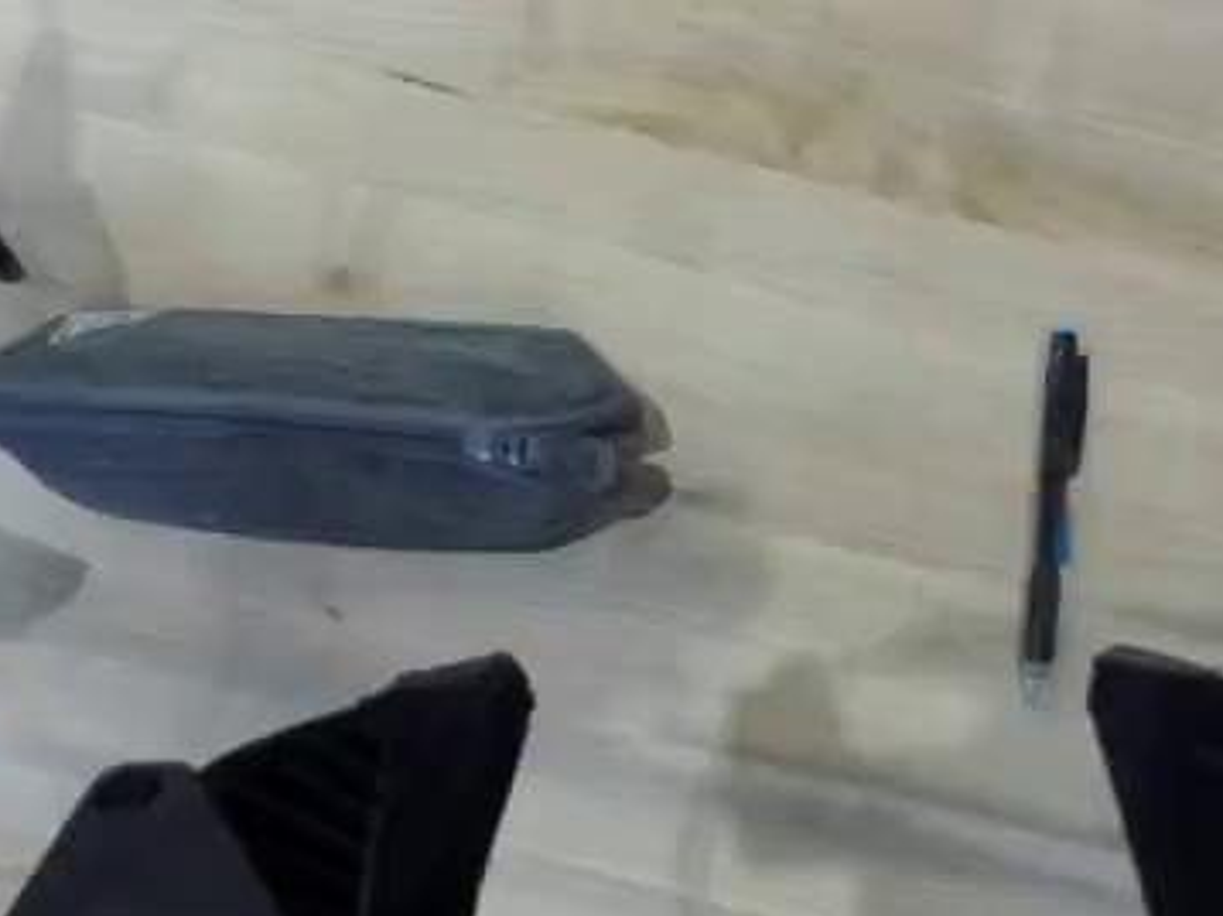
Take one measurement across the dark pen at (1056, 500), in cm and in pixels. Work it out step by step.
Real size ~ 14.4 cm
Endpoints: (1037, 706), (1072, 331)
Size in the image = sqrt((1072 - 1037)**2 + (706 - 331)**2) = 377 px
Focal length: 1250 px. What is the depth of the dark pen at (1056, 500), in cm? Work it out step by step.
Depth = focal length * real size / size in the image = 1250 * 14.4 / 377 = 47.7 cm
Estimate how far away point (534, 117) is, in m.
0.490
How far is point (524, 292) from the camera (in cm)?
48.8
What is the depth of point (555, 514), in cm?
42.5
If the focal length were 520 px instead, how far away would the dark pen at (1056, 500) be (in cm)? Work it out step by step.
Depth = focal length * real size / size in the image = 520 * 14.4 / 377 = 19.9 cm
